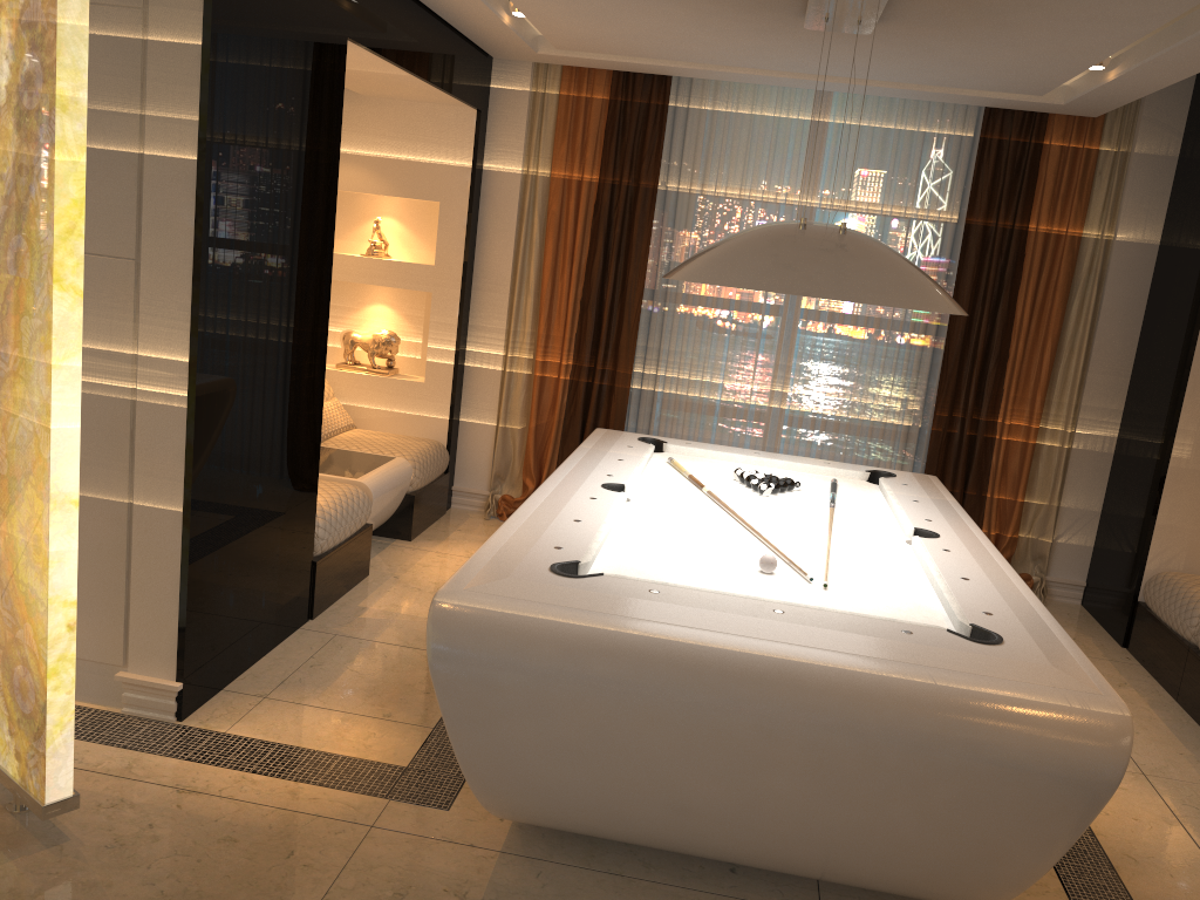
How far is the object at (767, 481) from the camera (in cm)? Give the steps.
Edge pixels: (734, 474), (800, 486)
True size ~ 27.8 cm
Size in the image = sqrt((800 - 734)**2 + (486 - 474)**2) = 67 px
Focal length ~ 1040 px
Depth = focal length * true size / size in the image = 1040 * 27.8 / 67 = 431.5 cm
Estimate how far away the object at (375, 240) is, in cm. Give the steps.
Edge pixels: (377, 216), (376, 258)
True size ~ 24.6 cm
Size in the image = sqrt((377 - 376)**2 + (258 - 216)**2) = 42 px
Depth = focal length * true size / size in the image = 1040 * 24.6 / 42 = 609.1 cm
